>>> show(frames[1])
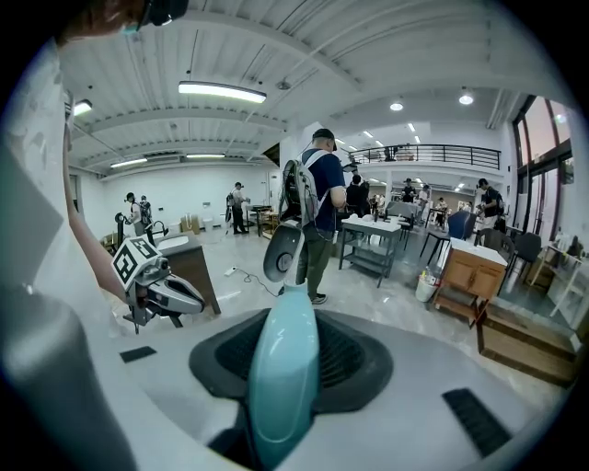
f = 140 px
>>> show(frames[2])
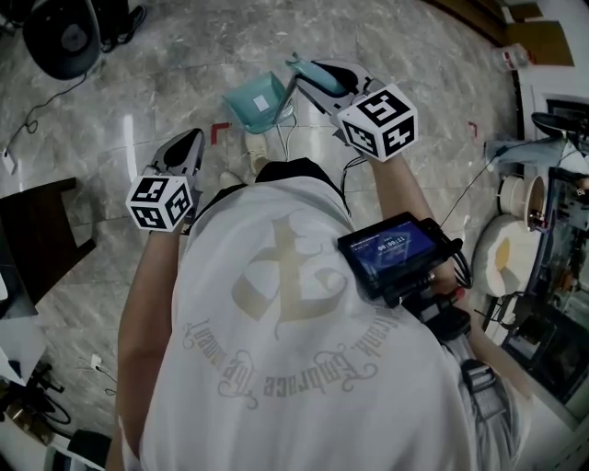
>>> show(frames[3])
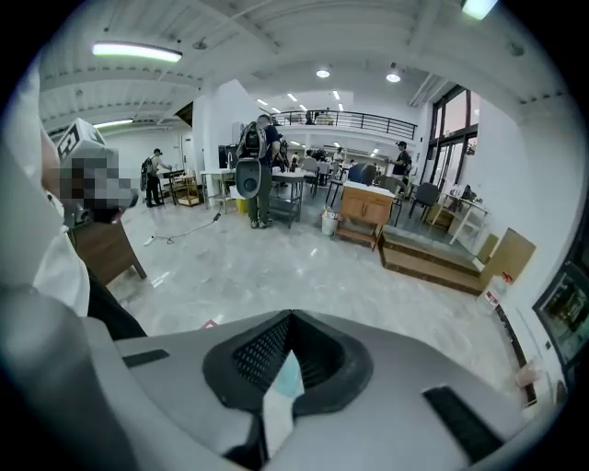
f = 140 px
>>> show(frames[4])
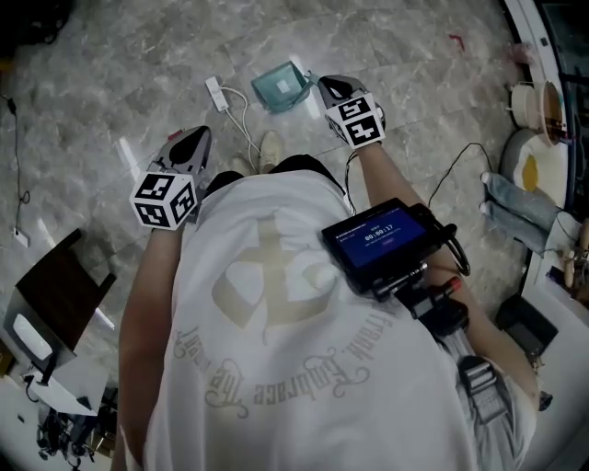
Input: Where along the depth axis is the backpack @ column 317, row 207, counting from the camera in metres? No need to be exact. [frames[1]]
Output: 0.9 metres
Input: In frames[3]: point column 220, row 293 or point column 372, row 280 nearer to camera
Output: point column 220, row 293
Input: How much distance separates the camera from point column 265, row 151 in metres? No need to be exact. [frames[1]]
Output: 3.9 metres
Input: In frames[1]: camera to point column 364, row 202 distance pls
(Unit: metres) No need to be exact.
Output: 2.5 metres
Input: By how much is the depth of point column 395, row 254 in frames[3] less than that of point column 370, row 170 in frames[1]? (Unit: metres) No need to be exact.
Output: 4.9 metres
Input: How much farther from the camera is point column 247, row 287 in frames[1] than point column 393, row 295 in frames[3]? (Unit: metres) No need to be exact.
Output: 0.6 metres
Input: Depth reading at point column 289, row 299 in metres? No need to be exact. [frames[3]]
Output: 1.0 metres
